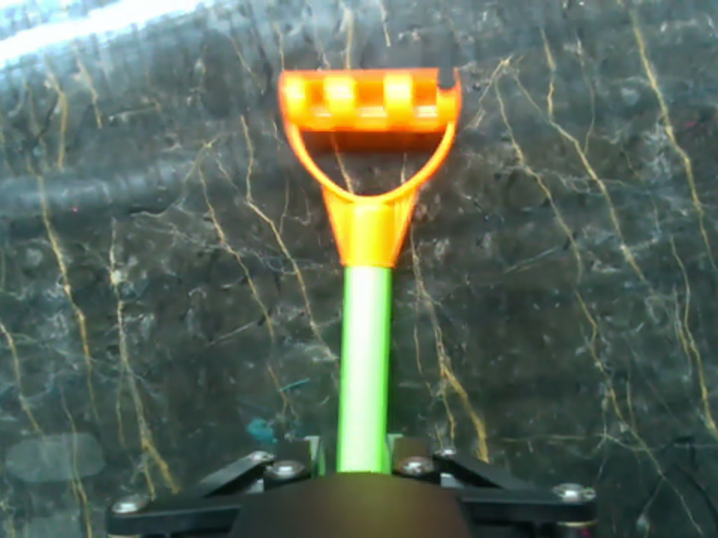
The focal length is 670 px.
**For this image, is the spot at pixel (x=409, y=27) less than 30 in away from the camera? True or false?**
True.

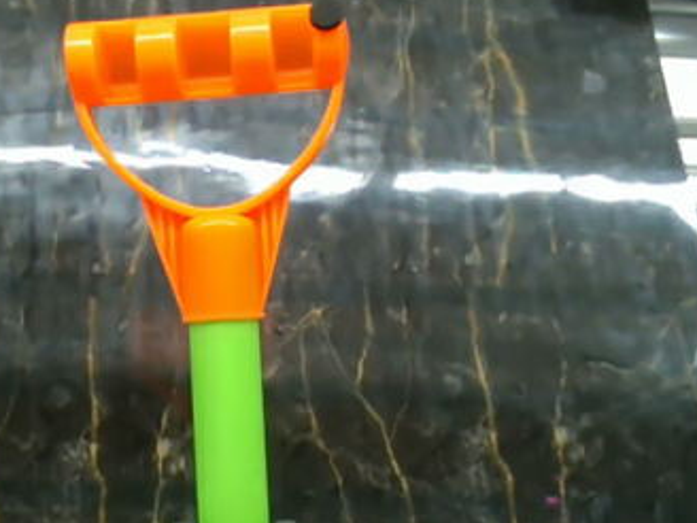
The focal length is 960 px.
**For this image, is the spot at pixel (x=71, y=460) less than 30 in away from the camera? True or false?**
True.

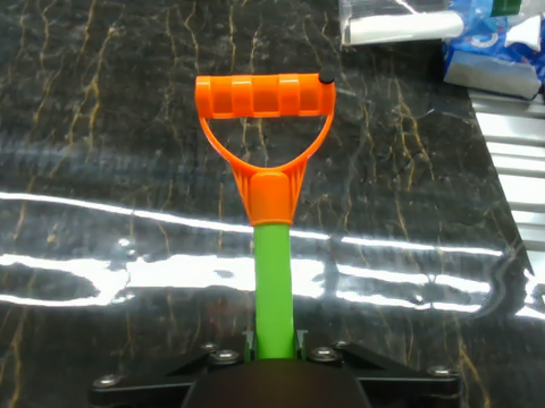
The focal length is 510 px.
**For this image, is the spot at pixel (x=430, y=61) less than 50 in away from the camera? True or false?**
True.

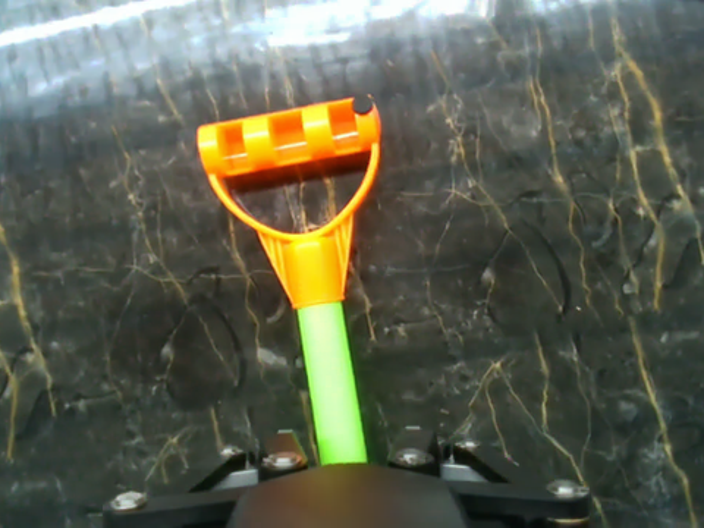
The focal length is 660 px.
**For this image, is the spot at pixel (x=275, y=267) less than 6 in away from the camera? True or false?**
False.

